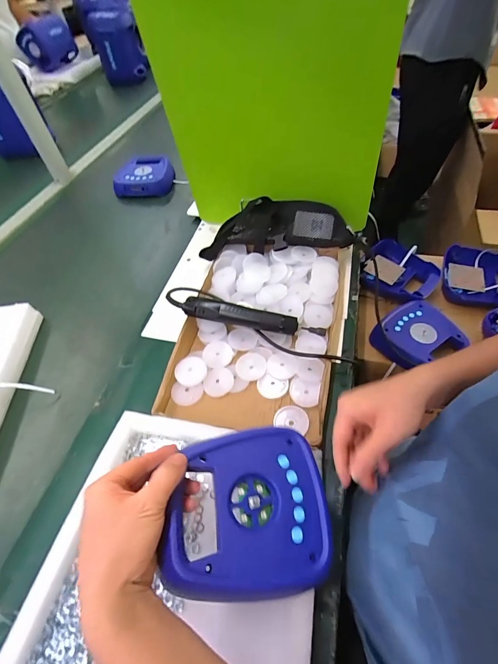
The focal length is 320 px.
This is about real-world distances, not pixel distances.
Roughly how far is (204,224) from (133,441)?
0.545m

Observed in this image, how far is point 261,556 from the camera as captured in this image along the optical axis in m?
0.300

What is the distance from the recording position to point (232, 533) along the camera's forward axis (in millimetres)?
310

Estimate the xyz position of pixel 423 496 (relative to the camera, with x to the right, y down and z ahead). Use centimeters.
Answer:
(17.0, 15.8, 29.3)

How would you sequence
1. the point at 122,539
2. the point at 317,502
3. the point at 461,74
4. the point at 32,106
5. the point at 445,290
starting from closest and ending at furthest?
the point at 122,539 → the point at 317,502 → the point at 445,290 → the point at 32,106 → the point at 461,74

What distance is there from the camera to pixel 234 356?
54.9 centimetres

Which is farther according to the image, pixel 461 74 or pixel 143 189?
pixel 461 74

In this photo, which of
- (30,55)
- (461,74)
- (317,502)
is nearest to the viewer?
(317,502)

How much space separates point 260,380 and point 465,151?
1.631 meters

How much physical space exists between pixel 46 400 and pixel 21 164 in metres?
1.076

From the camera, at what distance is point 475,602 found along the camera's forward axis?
193 millimetres

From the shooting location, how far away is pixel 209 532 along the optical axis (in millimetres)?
390

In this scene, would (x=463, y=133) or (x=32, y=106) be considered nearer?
(x=32, y=106)

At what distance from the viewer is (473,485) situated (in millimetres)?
245

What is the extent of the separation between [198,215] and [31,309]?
423 mm

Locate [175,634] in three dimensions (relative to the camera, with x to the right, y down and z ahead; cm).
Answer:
(-5.7, 23.8, 25.1)

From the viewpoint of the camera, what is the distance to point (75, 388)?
1.874ft

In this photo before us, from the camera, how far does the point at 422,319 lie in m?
0.652

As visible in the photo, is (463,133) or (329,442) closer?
(329,442)

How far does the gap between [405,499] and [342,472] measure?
67 mm

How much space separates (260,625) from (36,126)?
1181mm

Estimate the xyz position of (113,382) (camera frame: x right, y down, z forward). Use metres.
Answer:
(-0.227, 0.086, 0.558)

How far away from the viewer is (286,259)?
0.630 metres
